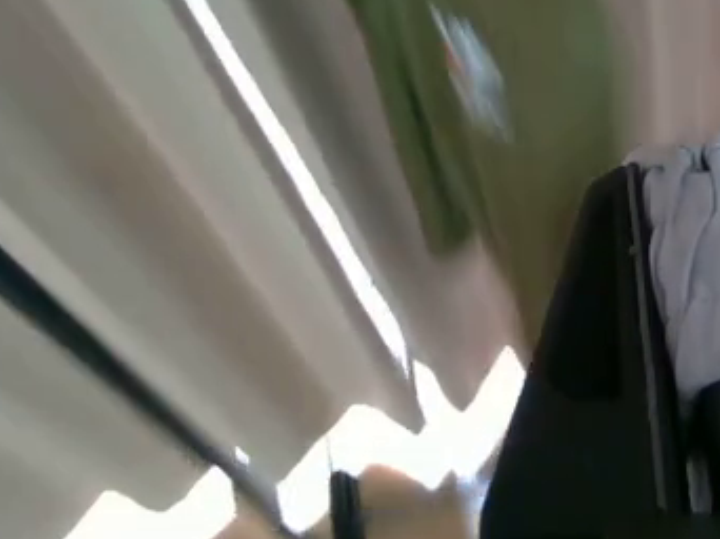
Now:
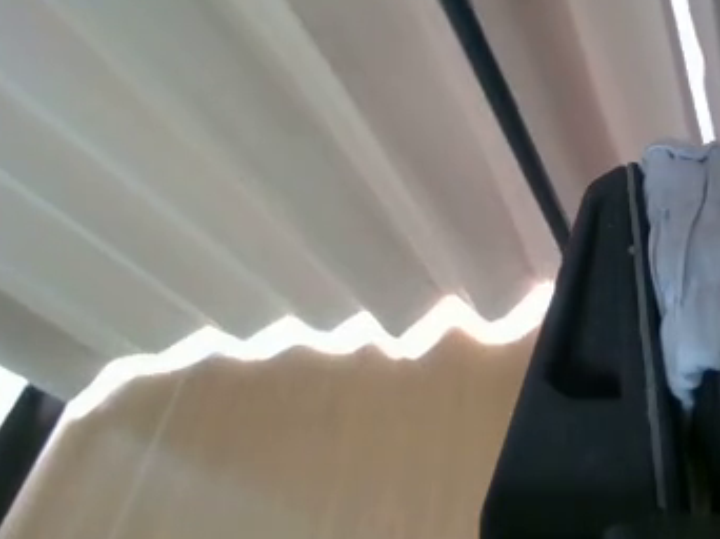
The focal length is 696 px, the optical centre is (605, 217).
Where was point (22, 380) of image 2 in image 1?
out of view
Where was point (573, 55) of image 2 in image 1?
[197, 234]
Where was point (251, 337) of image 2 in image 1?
out of view
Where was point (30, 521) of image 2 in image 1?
out of view
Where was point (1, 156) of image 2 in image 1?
out of view
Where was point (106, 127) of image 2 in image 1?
out of view
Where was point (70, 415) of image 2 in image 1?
out of view
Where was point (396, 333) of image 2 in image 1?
out of view
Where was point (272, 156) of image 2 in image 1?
out of view
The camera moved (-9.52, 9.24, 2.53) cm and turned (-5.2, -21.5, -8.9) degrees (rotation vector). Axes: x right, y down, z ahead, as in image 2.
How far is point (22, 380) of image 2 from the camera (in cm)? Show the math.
In image 1: out of view, so can't triangulate
Depth by eye ≈ 131.8 cm
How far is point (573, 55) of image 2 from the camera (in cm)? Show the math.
In image 1: (197, 234)
Lens distortion: small
Corrected for the turn = (197, 234) rotated by (5.2, 21.5, 8.9) degrees = (501, 135)
Parallax in y = 135 - 55 = 80 px
Pixels from centre = 135 - 217 = -82 px
Depth = (focal length * move down - pixels from centre * move ahead) / parallax = (696 * 9.24 - (-82) * 2.53) / 80 = (6431.04 - (-207.46)) / 80 = 6638.5 / 80 = 83.0 cm
